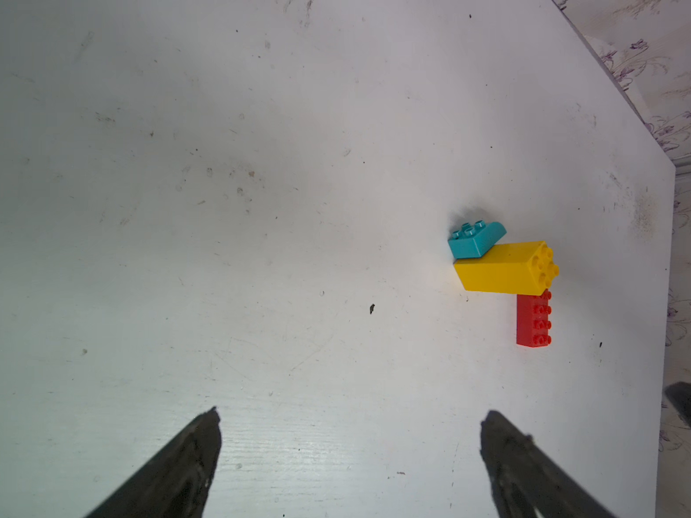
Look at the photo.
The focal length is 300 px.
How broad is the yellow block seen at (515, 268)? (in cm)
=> approx. 4.2 cm
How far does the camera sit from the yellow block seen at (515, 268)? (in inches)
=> approx. 9.8 in
